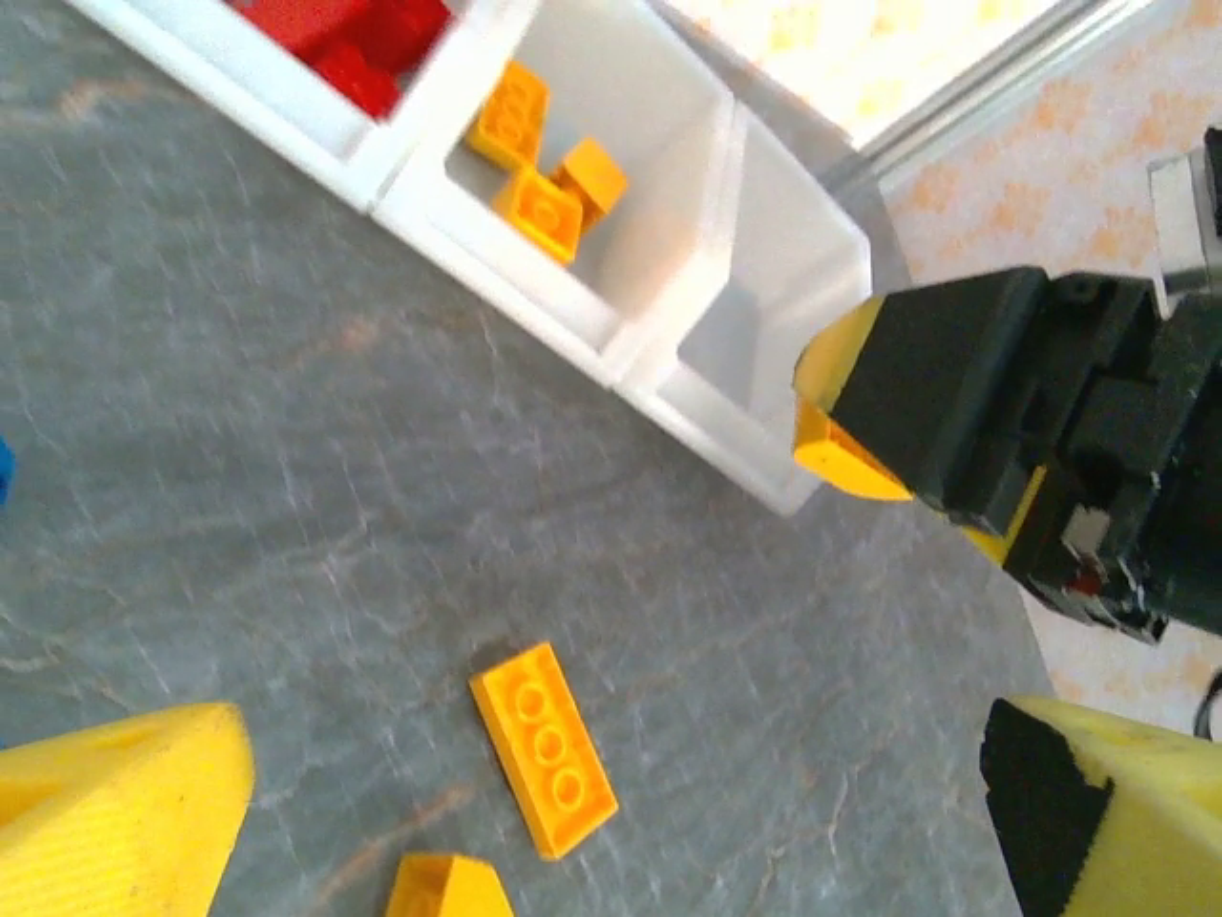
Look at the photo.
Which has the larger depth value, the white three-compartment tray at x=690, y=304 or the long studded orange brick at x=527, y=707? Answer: the white three-compartment tray
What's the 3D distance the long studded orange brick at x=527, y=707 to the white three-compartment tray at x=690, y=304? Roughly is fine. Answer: roughly 17cm
